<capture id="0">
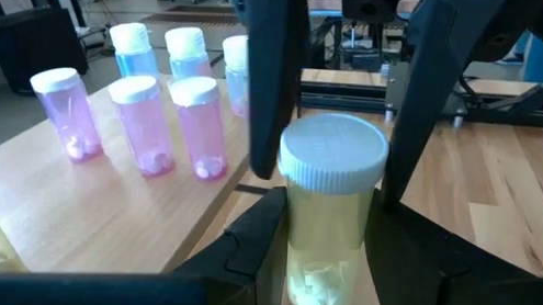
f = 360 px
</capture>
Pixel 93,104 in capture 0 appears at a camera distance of 33.7 cm.
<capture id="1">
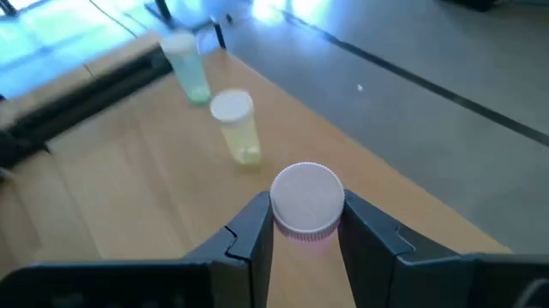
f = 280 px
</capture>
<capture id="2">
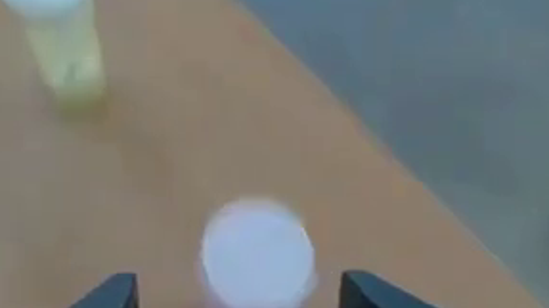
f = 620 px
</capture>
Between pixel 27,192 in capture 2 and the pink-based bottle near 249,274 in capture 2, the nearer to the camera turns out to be the pink-based bottle near 249,274 in capture 2.
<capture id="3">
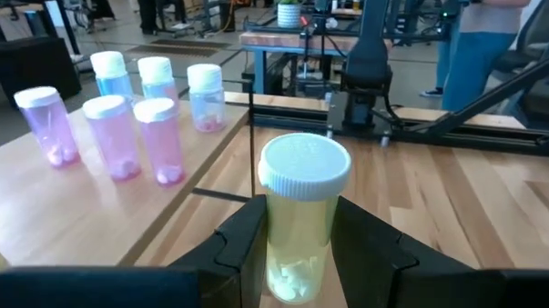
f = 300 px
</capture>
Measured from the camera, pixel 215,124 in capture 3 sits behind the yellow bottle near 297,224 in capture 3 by 21.2 cm.
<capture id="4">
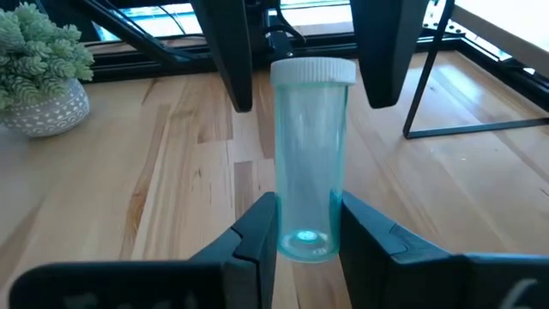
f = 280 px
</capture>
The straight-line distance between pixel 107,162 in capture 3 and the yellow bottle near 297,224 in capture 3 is 18.6 cm.
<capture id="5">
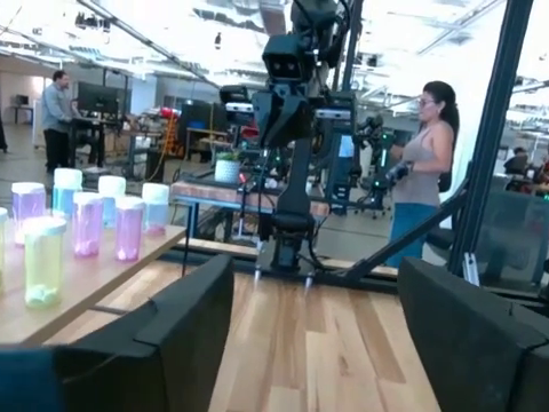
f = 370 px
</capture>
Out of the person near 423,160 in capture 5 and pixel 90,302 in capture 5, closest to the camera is pixel 90,302 in capture 5.
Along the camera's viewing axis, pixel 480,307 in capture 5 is 7.1 cm out.
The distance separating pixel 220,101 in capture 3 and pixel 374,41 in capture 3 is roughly 33.4 cm.
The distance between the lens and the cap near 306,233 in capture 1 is 9.3 cm.
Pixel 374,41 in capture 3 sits 50.5 cm from the camera.
